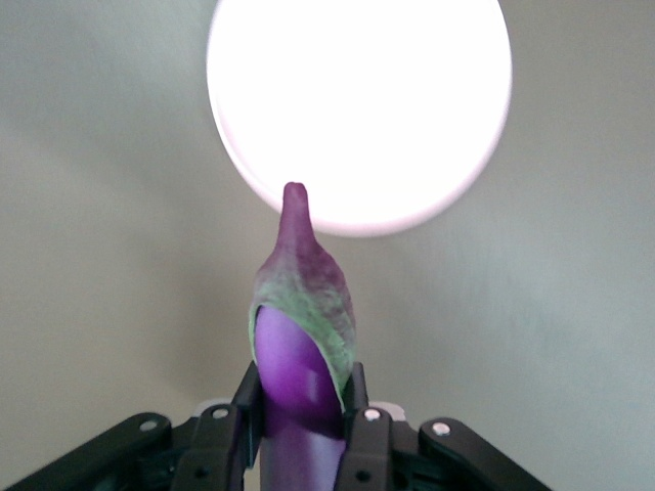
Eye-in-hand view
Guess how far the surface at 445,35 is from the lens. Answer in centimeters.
roughly 26.6 centimeters

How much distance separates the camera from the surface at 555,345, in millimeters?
roughly 340 millimeters

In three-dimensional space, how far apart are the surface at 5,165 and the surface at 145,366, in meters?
roughly 0.190 meters

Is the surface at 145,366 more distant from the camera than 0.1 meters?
yep

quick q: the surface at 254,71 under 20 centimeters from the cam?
nope

